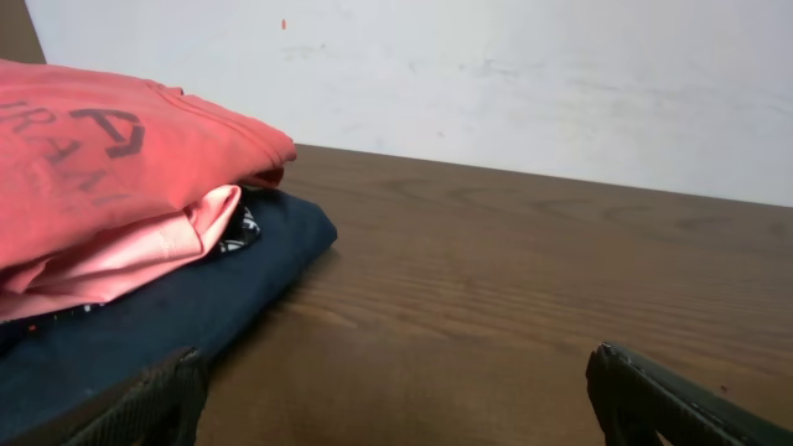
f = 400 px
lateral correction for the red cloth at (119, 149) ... Left.
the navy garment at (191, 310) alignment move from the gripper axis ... Left 12 centimeters, down 8 centimeters.
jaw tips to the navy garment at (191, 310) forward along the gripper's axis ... 12 centimeters.
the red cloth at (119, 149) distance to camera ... 23 centimeters.
